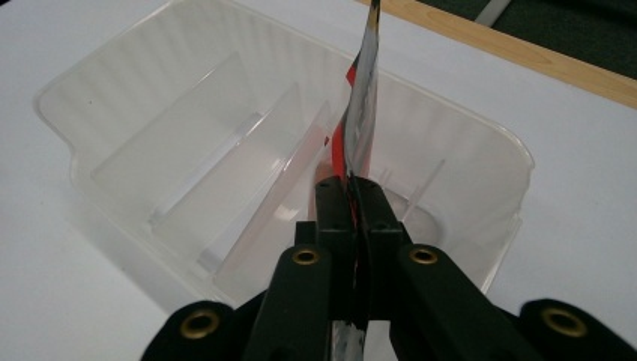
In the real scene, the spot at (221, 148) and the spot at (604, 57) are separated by one hundred fifty-four centimetres, point to point.
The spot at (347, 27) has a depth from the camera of thirty-three centimetres.
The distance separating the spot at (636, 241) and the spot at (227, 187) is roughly twenty-eight centimetres.
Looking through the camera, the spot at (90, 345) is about twenty centimetres away.
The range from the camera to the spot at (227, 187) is twenty-one centimetres.
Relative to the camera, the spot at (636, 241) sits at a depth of twenty-two centimetres.
